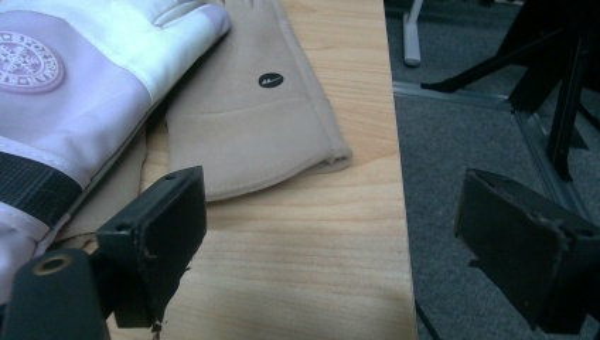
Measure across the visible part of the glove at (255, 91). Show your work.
True size ≈ 9.0 cm
Edges: (168, 114), (315, 77)
Size in the image = sqrt((315 - 168)^2 + (114 - 77)^2) = 152 px
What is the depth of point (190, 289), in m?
0.112
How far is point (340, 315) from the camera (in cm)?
10.8
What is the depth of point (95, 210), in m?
0.127
